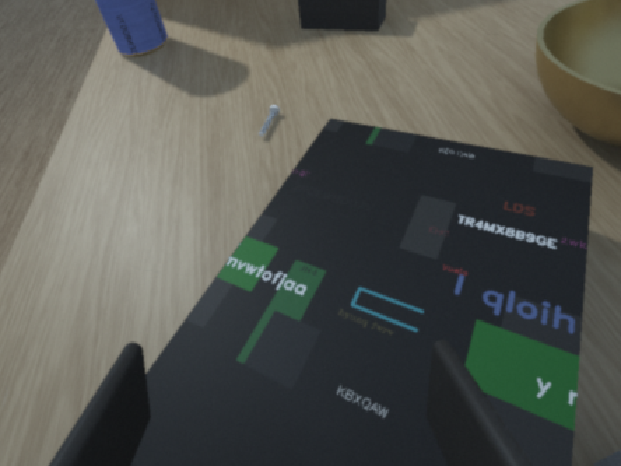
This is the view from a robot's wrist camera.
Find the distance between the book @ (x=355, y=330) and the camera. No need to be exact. about 6 inches
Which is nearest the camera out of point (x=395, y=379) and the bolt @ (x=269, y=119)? point (x=395, y=379)
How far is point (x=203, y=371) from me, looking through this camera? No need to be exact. about 5 inches
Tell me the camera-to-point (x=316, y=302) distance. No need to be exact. about 6 inches
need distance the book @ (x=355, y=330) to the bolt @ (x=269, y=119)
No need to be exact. about 7 inches
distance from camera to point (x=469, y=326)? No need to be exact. about 6 inches
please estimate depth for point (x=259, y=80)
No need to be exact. about 13 inches
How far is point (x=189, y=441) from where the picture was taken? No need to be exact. about 5 inches
